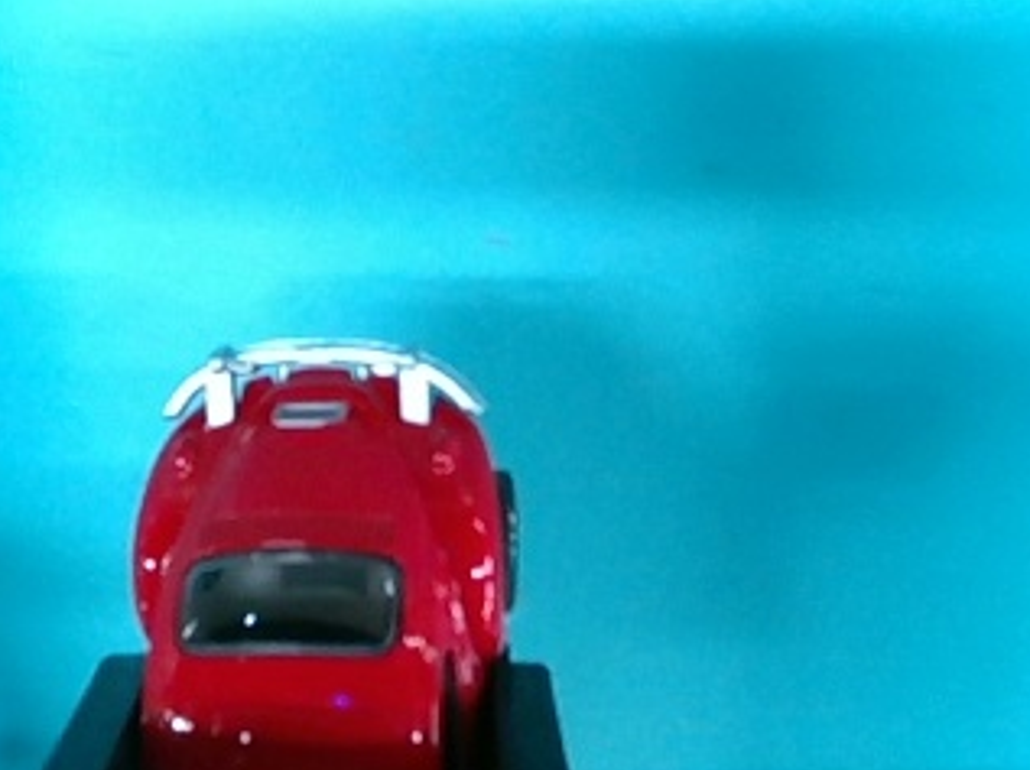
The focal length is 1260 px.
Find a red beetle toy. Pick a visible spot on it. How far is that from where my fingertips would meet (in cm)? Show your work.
Where the fingertips would meet: at (331, 735), depth ≈ 16.4 cm
Red beetle toy: at (323, 563), depth ≈ 13.5 cm
Forward = object depth - fingertip depth = 13.5 - 16.4 = -2.9 cm
Right of the fingertips ≈ 0.1 cm
Down from the fingertips ≈ -2.9 cm
Straight-line distance = √(forward² + right² + down²) = √((-2.9)² + 0.1² + (-2.9)²) = 4.1 cm
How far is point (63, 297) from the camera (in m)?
0.23
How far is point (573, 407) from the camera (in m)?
0.23
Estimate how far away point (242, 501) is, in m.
0.14
